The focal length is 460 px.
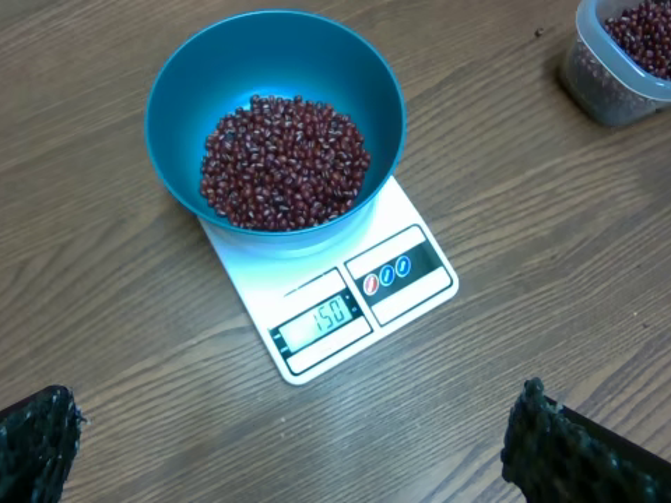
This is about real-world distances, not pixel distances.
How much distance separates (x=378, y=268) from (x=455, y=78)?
211mm

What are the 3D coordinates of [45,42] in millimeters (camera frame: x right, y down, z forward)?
(-281, -203, 416)

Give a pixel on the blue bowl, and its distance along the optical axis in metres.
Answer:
(269, 56), 0.341 metres

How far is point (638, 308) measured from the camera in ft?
1.238

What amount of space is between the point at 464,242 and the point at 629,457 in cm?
32.3

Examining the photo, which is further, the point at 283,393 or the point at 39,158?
the point at 39,158

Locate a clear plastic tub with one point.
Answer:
(590, 85)

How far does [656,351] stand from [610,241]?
0.302 ft

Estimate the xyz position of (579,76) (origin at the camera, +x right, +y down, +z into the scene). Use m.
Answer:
(0.209, -0.151, 0.406)

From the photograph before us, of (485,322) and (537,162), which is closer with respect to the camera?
(485,322)

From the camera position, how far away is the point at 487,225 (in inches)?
15.34

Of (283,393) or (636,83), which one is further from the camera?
(636,83)

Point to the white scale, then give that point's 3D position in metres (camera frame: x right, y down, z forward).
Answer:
[411,285], at (0.057, 0.026, 0.350)

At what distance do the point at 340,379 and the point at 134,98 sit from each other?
1.011ft

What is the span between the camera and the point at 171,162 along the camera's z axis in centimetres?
29.9

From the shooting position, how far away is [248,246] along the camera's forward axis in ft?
1.095

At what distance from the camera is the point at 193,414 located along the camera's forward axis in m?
0.323

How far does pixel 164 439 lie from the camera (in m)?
0.316

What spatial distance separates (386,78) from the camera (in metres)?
0.310

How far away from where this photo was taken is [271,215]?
32.0cm
